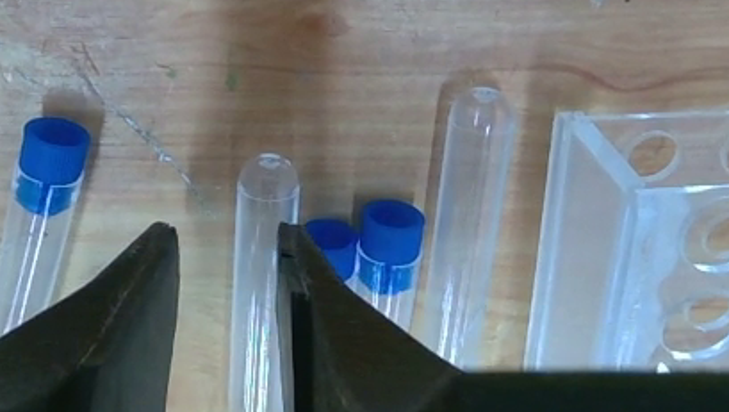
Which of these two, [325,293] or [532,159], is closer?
[325,293]

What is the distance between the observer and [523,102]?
15.5 cm

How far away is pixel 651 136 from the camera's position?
0.157 meters

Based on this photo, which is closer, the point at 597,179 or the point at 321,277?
the point at 321,277

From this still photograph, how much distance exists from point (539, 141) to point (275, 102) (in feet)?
0.176

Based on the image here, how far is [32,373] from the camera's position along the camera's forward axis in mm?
74

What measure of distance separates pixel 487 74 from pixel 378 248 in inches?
1.60

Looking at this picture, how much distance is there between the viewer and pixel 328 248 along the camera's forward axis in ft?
0.521

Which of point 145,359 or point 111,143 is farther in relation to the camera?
point 111,143

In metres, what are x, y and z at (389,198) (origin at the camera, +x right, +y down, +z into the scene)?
(0.005, -0.002, 0.163)

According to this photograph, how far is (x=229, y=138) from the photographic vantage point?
0.500 feet

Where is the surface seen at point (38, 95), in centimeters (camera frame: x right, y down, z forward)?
(-6.4, -2.2, 14.3)

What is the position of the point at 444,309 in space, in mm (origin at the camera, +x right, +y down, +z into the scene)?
(17, 23, 179)

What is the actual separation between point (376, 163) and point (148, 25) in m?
0.053

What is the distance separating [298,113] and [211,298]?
0.050 m

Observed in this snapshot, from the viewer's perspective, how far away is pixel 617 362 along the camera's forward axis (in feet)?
0.615

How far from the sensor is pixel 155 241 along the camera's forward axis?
0.130m

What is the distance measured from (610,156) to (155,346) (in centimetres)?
9.6

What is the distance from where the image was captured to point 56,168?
0.140 m

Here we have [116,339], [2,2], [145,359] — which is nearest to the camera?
[116,339]

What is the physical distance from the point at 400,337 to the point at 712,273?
0.364ft

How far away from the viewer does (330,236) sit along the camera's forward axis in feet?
0.529

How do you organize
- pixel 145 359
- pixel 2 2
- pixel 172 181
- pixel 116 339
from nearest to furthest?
pixel 116 339 < pixel 145 359 < pixel 2 2 < pixel 172 181
